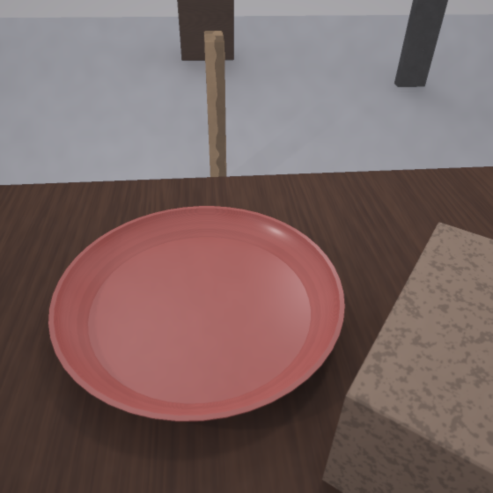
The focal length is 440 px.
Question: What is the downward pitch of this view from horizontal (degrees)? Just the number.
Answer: 39

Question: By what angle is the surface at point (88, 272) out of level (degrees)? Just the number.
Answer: 43

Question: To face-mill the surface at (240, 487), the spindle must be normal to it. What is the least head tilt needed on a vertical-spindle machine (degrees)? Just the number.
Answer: 0

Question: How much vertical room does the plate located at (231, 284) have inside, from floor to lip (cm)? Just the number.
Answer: 1.6

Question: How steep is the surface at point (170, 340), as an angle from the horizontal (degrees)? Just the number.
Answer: 0

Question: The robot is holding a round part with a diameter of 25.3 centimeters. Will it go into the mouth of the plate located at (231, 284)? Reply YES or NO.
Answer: NO

